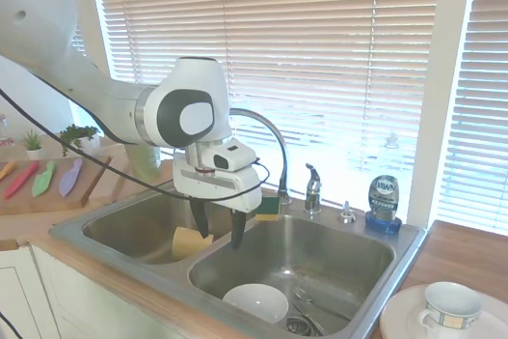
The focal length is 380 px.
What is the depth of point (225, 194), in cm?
68.1
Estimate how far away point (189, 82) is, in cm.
57.0
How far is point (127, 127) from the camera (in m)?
0.57
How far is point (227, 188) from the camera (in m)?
0.67
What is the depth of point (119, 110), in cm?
57.2
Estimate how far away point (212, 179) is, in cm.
69.0
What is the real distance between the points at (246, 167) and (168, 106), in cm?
17.0
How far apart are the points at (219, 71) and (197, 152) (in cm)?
13.6
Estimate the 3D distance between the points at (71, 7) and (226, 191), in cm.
36.3
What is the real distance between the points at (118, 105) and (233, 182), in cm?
21.8
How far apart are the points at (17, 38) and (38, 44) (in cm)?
1.7
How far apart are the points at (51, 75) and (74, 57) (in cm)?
5.0
